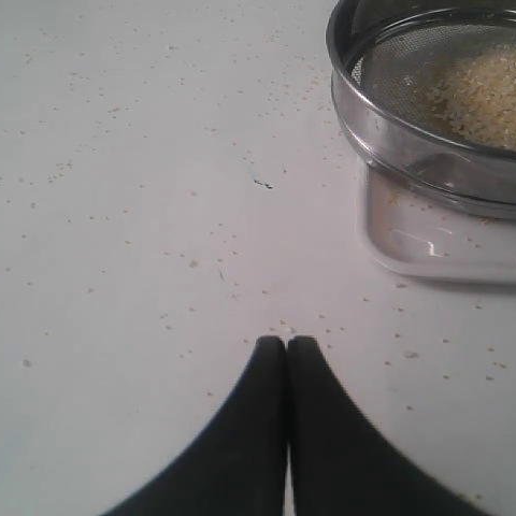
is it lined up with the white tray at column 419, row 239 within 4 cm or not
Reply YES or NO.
NO

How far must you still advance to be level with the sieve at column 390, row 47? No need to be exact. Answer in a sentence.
Depth-wise, along the approach, the sieve at column 390, row 47 lies in front of the fingers by 29 cm.

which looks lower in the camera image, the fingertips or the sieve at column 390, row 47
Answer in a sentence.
The fingertips are lower in the camera image.

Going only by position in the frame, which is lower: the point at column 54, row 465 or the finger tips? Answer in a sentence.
The point at column 54, row 465 is lower in the frame.

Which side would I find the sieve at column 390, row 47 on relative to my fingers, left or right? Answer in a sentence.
In this image, the sieve at column 390, row 47 sits on the gripper's right.

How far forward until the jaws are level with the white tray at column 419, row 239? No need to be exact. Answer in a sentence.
Measured along the approach axis, the fingertips are short of the white tray at column 419, row 239 by 16 cm.

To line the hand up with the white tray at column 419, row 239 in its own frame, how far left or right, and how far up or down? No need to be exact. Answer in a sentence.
The sideways and vertical offset from the gripper's axis to the white tray at column 419, row 239 is 7 cm right and 3 cm down.

